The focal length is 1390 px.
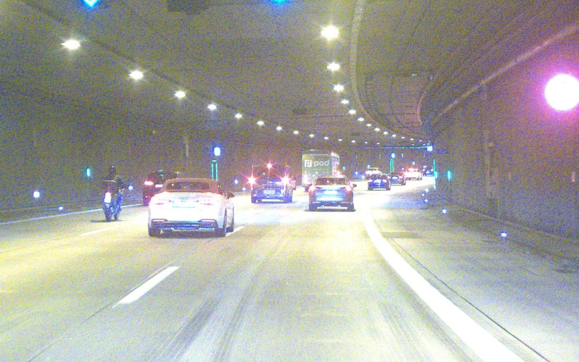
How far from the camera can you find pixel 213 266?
21.9m

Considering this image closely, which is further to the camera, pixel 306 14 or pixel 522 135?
pixel 522 135

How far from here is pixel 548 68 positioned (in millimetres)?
31989

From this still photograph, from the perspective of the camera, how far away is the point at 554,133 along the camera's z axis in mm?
31382

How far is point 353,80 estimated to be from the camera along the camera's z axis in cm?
5576

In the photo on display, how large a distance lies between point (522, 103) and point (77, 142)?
84.2ft

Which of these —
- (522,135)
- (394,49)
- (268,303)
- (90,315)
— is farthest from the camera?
(394,49)

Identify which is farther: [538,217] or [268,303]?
[538,217]

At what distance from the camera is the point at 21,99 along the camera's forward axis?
1912 inches

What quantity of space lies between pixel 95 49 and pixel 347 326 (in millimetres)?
26202

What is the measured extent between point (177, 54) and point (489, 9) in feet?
41.1

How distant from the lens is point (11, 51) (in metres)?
39.0

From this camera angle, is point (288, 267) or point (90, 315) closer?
point (90, 315)

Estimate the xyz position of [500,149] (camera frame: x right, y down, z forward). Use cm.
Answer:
(646, -94, 4247)

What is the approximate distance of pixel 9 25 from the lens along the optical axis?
3245 centimetres

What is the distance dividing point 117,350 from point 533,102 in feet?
80.2

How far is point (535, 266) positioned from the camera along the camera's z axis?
22.6 m

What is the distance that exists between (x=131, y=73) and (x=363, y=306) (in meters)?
33.7

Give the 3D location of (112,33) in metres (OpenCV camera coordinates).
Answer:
(-4.41, -3.67, 34.71)

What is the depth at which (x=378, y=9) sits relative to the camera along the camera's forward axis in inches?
1237

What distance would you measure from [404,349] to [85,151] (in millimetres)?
48212

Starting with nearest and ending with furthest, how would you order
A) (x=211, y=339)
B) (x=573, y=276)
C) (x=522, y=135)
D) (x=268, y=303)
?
(x=211, y=339) < (x=268, y=303) < (x=573, y=276) < (x=522, y=135)

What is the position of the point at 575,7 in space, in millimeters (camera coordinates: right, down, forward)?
(5205, -3126, 25277)
